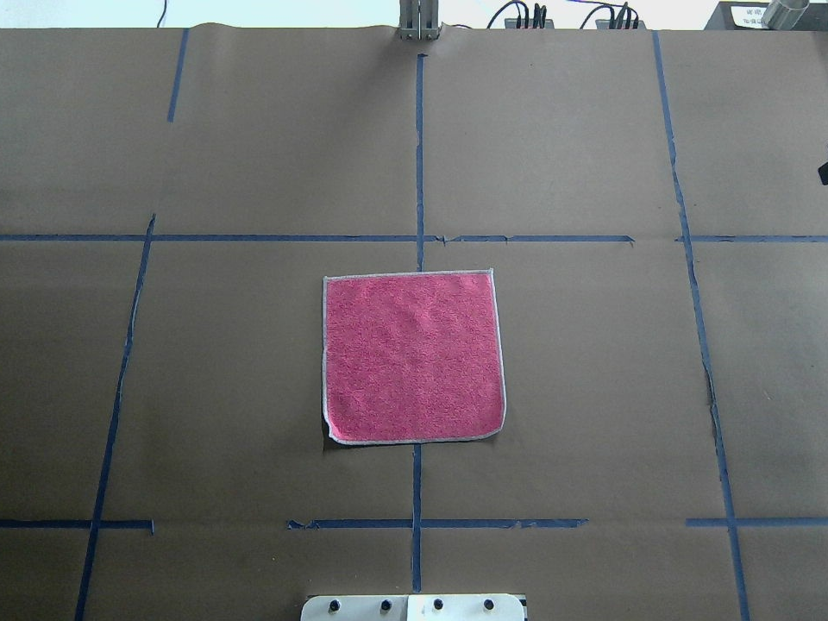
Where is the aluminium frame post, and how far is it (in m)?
(418, 20), 0.992 m
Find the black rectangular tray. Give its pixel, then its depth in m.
(727, 15), 1.101 m
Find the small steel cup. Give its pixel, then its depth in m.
(779, 15), 1.077 m
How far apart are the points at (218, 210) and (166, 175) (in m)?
0.109
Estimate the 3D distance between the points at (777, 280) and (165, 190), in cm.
92.5
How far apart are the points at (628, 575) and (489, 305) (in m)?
0.385
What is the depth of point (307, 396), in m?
0.814
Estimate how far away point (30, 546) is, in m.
0.738
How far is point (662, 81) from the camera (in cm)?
100.2
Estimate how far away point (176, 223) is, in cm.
89.9
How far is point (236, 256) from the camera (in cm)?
88.7
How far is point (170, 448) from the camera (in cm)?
78.7
